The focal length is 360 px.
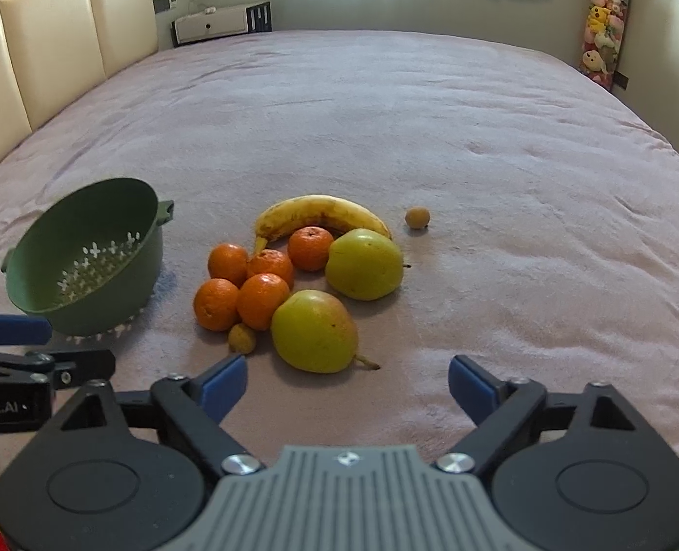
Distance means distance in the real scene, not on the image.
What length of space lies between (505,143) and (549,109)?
303 millimetres

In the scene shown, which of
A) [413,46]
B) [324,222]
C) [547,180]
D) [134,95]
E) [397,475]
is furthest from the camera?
[413,46]

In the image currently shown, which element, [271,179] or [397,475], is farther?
[271,179]

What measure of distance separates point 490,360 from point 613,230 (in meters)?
0.288

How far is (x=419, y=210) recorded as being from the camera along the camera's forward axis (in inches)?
14.96

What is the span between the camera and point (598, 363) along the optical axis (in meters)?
0.262

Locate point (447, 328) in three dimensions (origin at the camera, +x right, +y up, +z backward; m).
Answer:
(0.092, -0.045, -0.304)

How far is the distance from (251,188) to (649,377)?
512mm

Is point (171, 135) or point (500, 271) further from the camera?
point (171, 135)

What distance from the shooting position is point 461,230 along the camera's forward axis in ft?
1.266

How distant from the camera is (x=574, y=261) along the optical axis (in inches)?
13.62

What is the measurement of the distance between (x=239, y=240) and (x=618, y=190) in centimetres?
56.7

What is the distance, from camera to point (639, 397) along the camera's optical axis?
233 mm

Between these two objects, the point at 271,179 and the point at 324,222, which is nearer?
the point at 324,222

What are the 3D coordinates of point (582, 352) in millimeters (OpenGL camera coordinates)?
(218, -70, -272)

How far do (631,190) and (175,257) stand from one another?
0.682 m

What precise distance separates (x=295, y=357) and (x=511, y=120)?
619 millimetres

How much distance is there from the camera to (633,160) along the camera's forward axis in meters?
0.535

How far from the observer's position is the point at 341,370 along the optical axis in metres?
0.285

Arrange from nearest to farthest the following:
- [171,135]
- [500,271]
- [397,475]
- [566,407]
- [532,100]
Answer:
[397,475] → [566,407] → [500,271] → [171,135] → [532,100]

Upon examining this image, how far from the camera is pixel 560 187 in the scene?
0.447 meters

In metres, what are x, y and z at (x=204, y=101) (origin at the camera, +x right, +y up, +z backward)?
(-0.320, 0.408, -0.750)

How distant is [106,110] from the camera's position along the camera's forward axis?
82.9 centimetres
